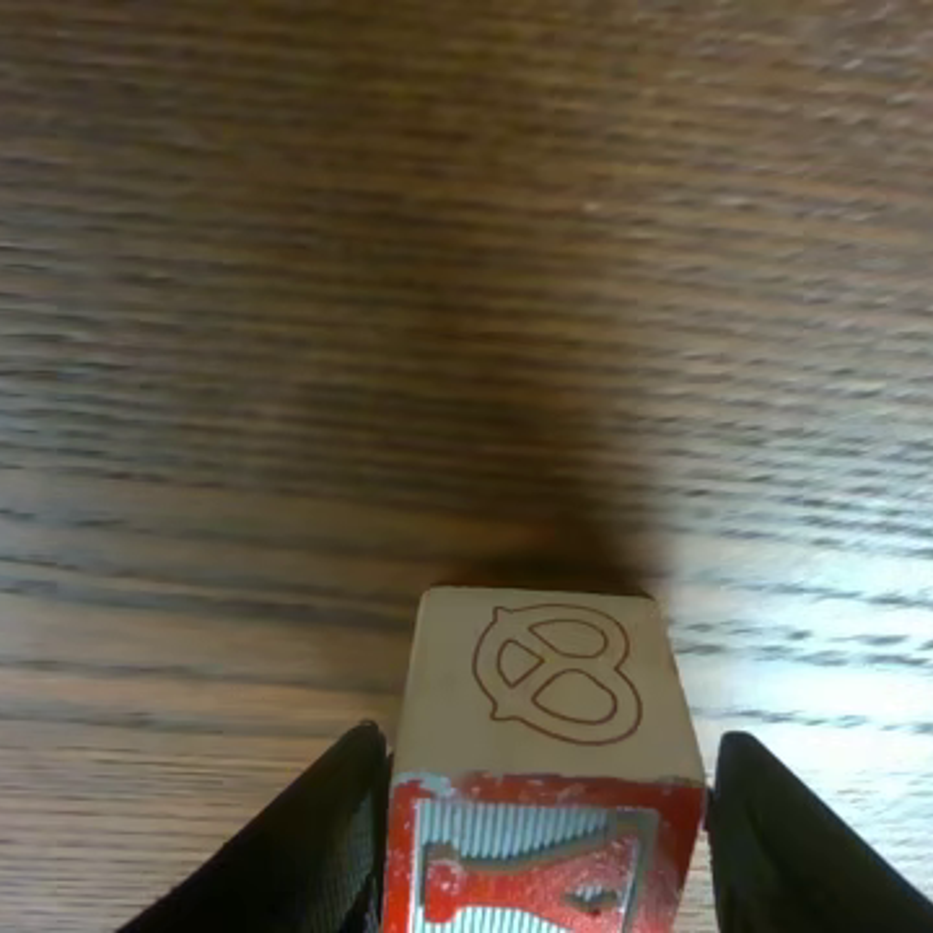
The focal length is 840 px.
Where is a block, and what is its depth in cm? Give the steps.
Location: (545, 802)
Opposite edges: (395, 760), (701, 760)
Size in the image = 701 - 395 = 306 px
Real size ~ 2.9 cm
Distance = focal length * real size / size in the image = 840 * 2.9 / 306 = 8.0 cm
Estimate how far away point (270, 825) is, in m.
0.07
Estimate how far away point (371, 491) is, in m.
0.10
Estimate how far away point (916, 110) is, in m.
0.08
